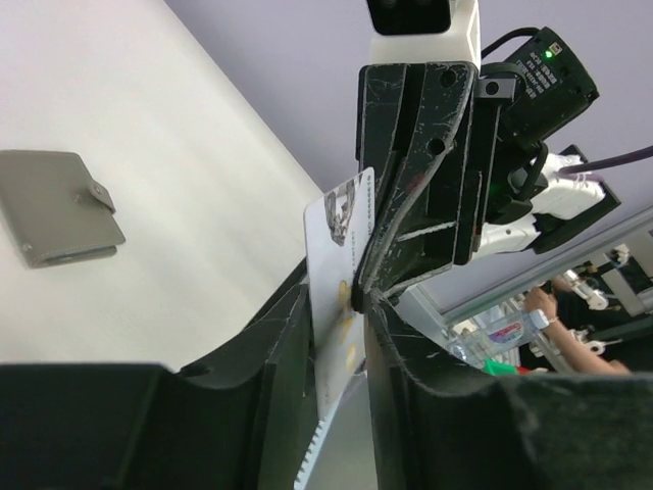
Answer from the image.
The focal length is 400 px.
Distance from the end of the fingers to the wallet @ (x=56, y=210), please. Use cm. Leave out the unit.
31.0
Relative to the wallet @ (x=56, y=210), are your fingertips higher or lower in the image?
lower
